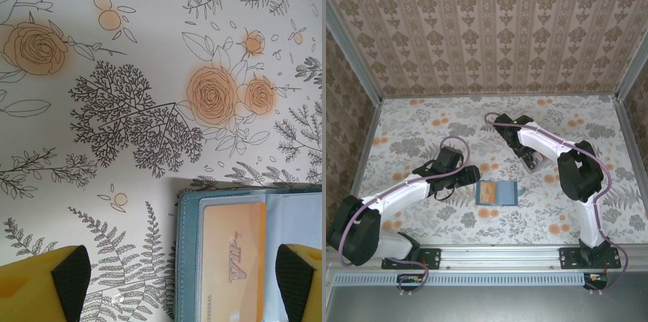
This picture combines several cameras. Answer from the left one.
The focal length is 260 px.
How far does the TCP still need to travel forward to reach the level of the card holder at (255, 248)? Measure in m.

0.067 metres.

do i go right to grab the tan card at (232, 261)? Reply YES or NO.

YES.

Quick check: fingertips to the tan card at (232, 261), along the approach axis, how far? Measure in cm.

5.7 centimetres.

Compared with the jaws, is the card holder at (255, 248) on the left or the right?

Right.

